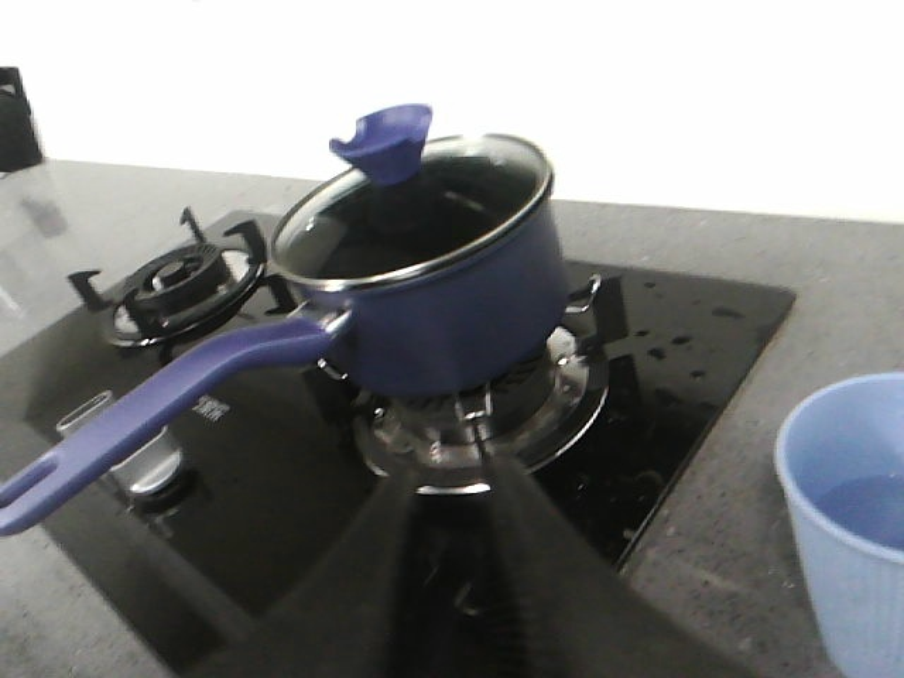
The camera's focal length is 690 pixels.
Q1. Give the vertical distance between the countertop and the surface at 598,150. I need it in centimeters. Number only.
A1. 5.2

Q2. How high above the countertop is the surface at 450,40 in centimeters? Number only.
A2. 15.8

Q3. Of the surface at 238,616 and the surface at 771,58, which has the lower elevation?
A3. surface at 238,616

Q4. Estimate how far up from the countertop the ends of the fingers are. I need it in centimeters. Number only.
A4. 21.4

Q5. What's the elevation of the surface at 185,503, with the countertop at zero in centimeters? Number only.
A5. 0.0

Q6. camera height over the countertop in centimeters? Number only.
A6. 30.4

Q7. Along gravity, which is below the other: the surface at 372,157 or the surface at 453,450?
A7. surface at 453,450

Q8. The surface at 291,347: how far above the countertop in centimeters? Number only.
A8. 13.7

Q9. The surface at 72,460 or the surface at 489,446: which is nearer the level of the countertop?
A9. surface at 489,446

